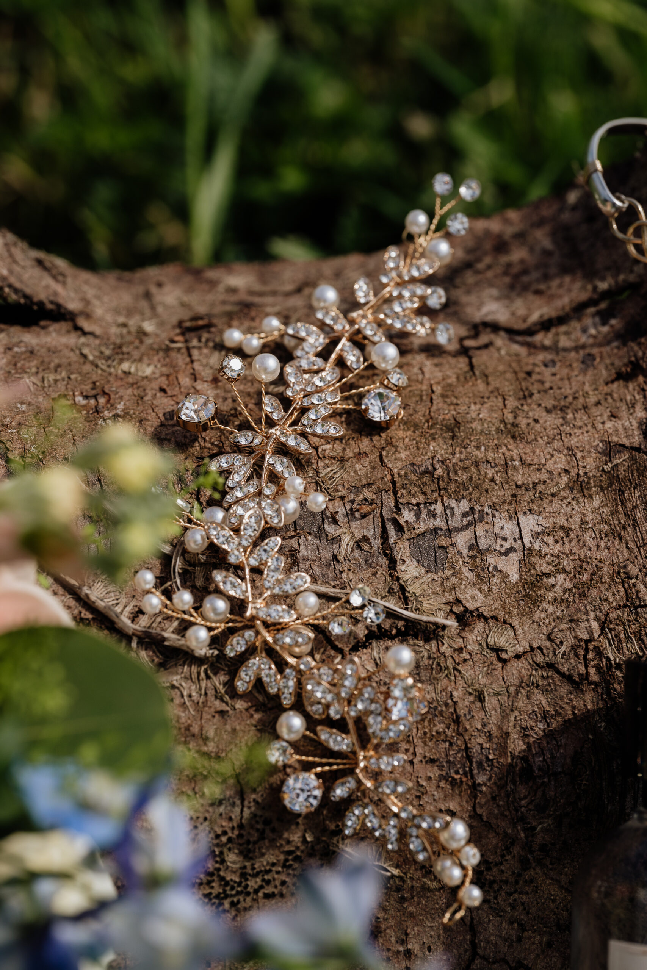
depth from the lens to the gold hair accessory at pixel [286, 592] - 27.9 cm
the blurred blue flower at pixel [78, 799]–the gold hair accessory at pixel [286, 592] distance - 9.4 cm
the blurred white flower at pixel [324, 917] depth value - 19.9 cm
